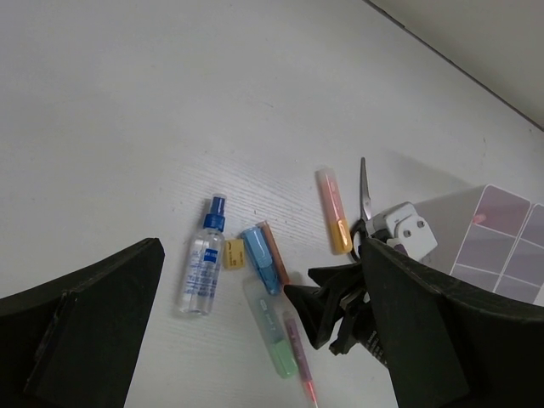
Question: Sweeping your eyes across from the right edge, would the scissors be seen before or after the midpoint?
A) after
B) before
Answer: B)

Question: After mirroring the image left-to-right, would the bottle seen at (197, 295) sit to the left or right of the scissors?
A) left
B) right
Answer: B)

